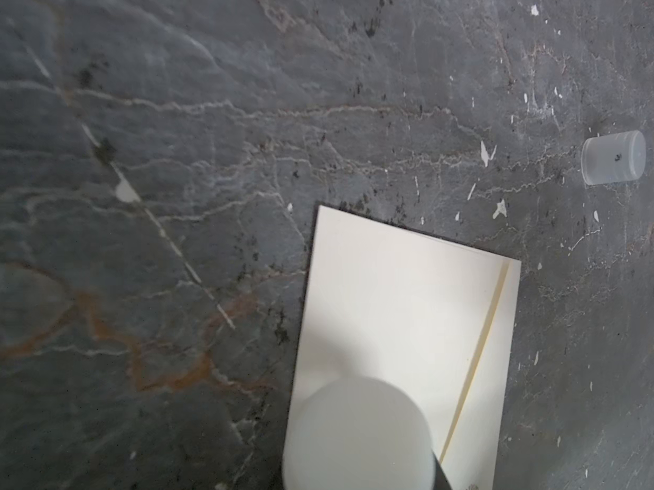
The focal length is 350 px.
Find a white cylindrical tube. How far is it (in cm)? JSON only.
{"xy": [612, 154], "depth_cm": 19.5}
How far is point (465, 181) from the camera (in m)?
0.140
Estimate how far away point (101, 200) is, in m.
0.069
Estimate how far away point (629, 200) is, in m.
0.264
